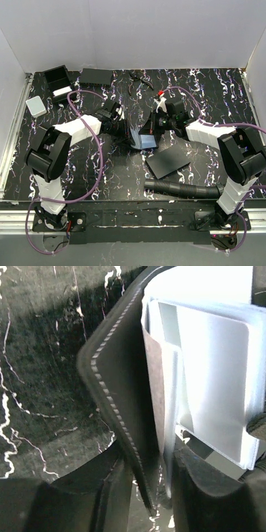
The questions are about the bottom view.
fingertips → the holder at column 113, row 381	76 mm.
